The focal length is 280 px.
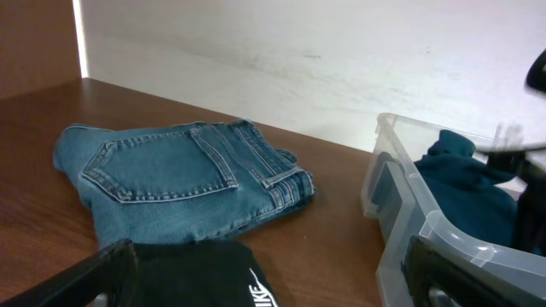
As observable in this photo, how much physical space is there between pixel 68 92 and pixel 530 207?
77.1 centimetres

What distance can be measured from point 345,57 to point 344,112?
0.115m

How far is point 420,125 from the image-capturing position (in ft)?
1.314

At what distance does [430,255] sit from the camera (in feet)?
0.265

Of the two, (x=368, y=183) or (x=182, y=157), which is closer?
(x=182, y=157)

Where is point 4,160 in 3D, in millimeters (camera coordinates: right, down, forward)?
(-357, 9, 364)

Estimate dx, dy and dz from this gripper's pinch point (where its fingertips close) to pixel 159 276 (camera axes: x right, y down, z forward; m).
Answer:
(-0.087, 0.061, 0.117)

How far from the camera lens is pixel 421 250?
0.086 m

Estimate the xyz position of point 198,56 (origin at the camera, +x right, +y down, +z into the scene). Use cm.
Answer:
(-16.7, -21.4, 60.7)

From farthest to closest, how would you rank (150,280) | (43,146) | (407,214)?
(43,146) → (407,214) → (150,280)

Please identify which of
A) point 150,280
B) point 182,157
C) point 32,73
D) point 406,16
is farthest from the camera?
point 32,73

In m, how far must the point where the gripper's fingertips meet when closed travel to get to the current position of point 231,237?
0.220

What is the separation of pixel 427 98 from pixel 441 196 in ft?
1.030

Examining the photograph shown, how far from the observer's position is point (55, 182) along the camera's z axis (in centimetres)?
34.7

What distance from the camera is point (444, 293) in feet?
0.253

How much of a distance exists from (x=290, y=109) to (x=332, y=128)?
0.102 meters

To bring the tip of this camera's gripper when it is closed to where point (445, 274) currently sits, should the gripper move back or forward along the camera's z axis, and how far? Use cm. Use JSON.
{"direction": "back", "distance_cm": 2.1}

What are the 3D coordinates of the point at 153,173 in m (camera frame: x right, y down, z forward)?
(-0.136, 0.022, 0.309)

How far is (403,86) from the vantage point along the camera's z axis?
0.552 meters

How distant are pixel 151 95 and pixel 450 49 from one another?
0.646 m

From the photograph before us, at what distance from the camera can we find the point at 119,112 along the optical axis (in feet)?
1.811

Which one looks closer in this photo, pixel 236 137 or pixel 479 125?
pixel 236 137

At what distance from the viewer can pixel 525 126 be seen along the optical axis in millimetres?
541

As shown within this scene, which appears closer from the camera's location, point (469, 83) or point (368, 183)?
point (368, 183)

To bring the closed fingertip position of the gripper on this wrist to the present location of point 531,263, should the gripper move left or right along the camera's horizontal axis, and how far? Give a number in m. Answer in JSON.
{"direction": "right", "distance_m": 0.175}

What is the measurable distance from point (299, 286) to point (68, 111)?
517 mm

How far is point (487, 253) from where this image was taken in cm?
18.6
